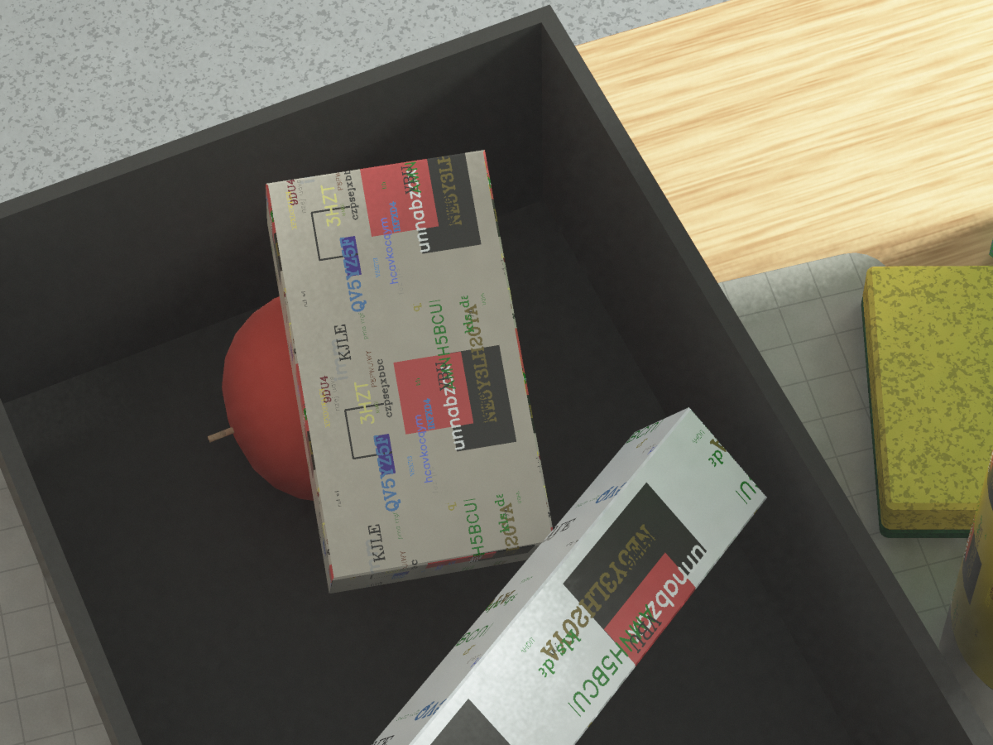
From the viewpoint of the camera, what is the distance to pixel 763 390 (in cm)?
92.1

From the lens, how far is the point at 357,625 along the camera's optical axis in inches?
39.59

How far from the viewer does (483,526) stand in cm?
90.0

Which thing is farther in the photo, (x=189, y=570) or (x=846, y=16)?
(x=846, y=16)

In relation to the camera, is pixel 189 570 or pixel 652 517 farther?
pixel 189 570

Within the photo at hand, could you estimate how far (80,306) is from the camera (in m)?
1.033

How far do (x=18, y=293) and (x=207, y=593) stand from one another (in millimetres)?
137

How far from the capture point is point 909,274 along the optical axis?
1.060m

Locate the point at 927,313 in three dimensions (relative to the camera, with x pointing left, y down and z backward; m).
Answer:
(-0.174, -0.024, -1.050)

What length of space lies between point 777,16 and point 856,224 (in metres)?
0.118

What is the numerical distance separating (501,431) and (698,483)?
0.233ft

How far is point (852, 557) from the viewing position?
894mm

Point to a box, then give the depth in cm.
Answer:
(407, 371), 90.7 cm

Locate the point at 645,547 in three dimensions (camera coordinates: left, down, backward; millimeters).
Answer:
(-50, 59, -877)

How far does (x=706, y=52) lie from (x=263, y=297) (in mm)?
234

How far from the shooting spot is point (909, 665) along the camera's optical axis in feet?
2.884

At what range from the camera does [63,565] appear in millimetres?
890

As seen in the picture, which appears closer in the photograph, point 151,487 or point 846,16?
point 151,487
